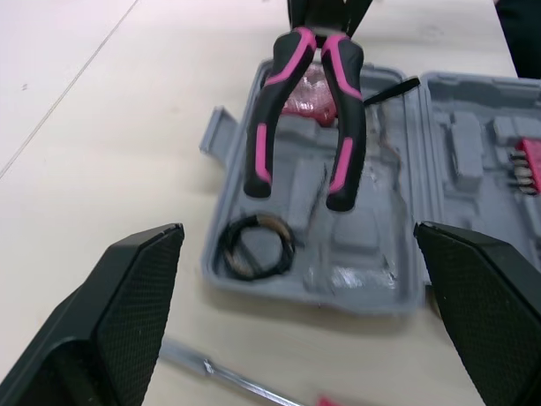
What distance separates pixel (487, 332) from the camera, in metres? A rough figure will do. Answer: 0.07
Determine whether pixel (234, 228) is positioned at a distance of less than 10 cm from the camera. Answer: no
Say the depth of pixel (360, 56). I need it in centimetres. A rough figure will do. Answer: 18
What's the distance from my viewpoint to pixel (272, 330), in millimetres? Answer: 198
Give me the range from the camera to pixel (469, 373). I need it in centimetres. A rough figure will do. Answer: 8
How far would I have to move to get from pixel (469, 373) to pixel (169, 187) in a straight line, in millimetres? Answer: 230
